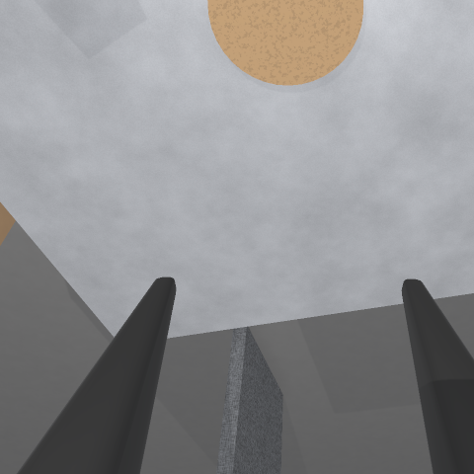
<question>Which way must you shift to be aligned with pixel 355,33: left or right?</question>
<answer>Right</answer>
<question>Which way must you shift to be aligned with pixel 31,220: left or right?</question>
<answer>Left</answer>
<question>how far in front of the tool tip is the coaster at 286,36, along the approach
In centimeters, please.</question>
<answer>21.2 centimeters</answer>
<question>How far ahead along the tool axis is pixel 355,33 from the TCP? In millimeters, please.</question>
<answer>211 millimeters</answer>
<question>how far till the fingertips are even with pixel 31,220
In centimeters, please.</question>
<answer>22.3 centimeters</answer>
